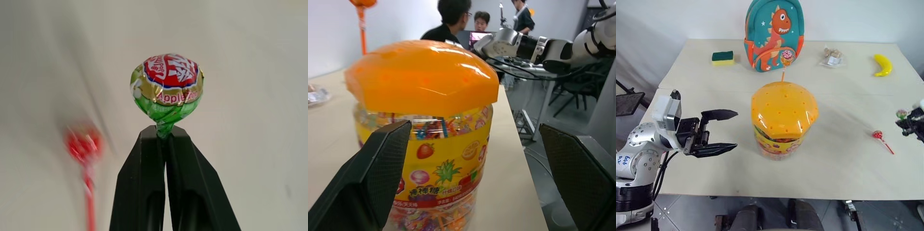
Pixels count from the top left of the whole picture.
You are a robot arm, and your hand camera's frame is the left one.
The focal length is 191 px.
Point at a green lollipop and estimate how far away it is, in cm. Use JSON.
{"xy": [167, 86], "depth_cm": 6.8}
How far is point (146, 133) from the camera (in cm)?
8.3
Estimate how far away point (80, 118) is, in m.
0.147
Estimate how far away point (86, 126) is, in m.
0.147
